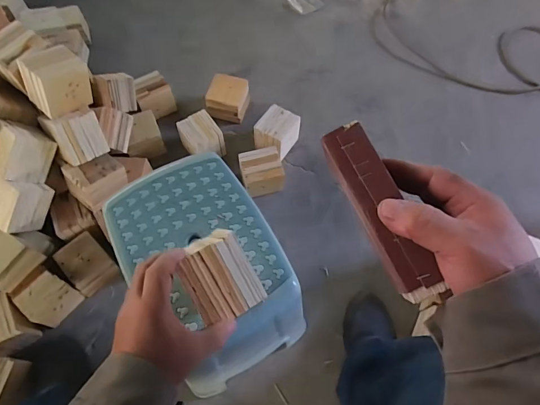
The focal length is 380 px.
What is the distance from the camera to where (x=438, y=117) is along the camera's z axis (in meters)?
1.07

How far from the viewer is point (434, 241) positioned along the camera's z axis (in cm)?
26.0

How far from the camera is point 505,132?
1.04 metres

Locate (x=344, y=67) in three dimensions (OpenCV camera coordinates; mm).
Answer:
(228, -413, 1156)

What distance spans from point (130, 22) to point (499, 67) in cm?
129.0

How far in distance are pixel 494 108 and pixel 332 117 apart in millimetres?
448

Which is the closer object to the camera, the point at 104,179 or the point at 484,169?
the point at 104,179

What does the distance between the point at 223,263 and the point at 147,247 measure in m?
0.19

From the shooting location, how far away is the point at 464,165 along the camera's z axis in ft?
3.40

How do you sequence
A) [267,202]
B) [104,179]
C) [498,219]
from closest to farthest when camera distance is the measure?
[498,219] → [104,179] → [267,202]

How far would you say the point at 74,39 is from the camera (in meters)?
1.15

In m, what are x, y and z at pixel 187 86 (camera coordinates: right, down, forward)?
(-0.254, -0.357, 1.161)

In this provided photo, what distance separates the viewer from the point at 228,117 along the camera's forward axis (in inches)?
40.47

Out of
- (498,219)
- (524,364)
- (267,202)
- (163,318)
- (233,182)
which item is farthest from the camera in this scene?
(267,202)

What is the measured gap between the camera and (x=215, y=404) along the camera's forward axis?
727mm

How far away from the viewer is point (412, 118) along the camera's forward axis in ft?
3.50

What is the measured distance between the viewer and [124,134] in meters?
0.92

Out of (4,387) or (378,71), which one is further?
(378,71)

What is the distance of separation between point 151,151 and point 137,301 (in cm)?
66.2

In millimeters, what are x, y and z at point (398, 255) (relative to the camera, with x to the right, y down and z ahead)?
(96, 39, 282)

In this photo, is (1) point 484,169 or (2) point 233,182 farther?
(1) point 484,169

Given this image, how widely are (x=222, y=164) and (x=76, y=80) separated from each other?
37.8 cm

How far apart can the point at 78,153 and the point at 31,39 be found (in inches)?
9.80
